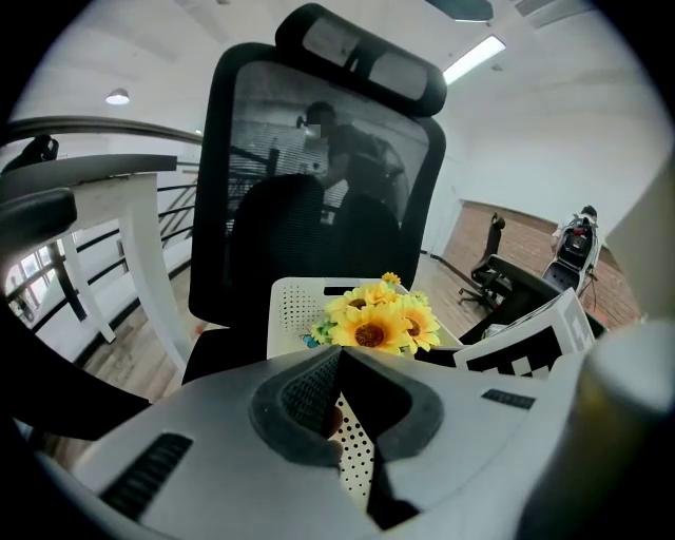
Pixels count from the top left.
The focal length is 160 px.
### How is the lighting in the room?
Bright, with ceiling lights on

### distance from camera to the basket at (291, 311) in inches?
10.1 inches.

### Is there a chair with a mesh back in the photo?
Yes, there is a black chair with a mesh back.

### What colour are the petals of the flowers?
Yellow

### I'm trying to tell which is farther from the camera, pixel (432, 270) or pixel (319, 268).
Pixel (432, 270).

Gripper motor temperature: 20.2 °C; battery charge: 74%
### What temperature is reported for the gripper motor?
The gripper motor temperature is 20.2 °C.

